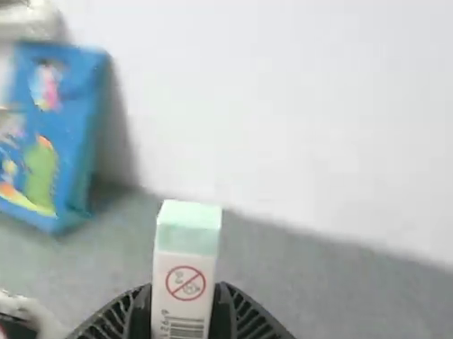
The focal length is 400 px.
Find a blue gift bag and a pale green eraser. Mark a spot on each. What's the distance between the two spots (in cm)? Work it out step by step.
Blue gift bag: at (39, 184), depth ≈ 60.2 cm
Pale green eraser: at (188, 227), depth ≈ 10.3 cm
Gap across the image ≈ 25.0 cm
Depth gap = 60.2 - 10.3 = 49.9 cm
Distance = √(gap across the image² + depth gap²) = √(25.0² + 49.9²) = 55.8 cm
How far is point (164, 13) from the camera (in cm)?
50.7
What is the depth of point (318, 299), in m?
0.43
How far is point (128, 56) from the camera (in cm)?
57.1
